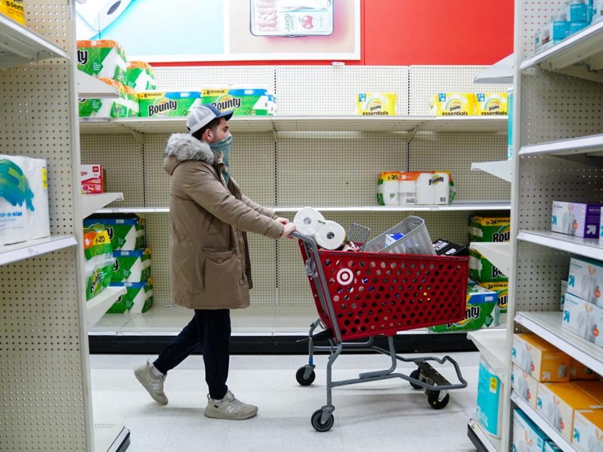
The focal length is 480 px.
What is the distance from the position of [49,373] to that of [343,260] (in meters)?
1.38

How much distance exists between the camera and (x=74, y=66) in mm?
1815

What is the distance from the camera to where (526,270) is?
195cm

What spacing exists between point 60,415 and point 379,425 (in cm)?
155

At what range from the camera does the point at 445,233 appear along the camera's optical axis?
14.2 ft

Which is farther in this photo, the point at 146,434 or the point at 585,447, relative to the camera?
the point at 146,434

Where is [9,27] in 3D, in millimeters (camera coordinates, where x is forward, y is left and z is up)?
(1373, 843, 573)

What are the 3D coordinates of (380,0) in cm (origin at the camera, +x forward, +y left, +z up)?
(457, -76, 216)

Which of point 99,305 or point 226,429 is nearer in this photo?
point 99,305

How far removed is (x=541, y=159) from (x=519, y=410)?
104 cm

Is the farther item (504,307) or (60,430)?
(504,307)

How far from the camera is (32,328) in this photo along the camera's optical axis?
1900 millimetres

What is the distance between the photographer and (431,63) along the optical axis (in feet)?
15.1

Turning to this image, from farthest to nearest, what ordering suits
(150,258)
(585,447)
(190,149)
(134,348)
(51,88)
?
(150,258) > (134,348) > (190,149) > (51,88) > (585,447)

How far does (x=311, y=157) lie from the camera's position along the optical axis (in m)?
4.25

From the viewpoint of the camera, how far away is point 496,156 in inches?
169

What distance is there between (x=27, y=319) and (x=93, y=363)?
170 cm

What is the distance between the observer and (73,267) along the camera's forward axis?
187 centimetres

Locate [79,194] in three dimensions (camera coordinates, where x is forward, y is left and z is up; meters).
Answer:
(1.83, 0.85, 0.12)

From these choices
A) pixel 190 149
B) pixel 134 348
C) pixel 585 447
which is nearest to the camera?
pixel 585 447

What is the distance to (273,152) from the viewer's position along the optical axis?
425 centimetres

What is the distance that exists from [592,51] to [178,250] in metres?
1.98

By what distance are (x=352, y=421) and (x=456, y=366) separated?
67cm
